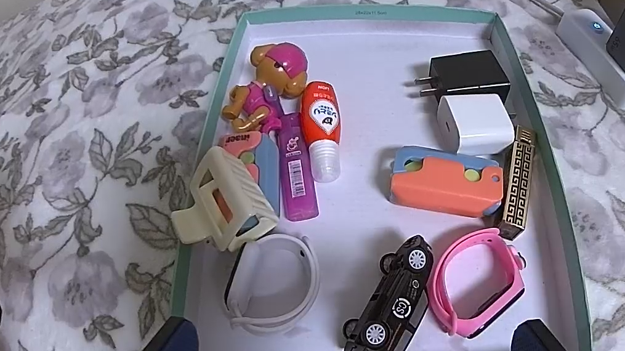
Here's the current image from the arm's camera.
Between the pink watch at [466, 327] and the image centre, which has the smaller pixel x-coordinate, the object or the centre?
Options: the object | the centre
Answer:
the centre
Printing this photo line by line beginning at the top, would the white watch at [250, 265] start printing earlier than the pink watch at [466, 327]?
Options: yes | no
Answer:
yes
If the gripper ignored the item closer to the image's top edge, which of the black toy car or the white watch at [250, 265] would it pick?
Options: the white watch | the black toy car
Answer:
the black toy car
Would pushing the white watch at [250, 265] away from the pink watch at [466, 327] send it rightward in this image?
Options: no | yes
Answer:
no
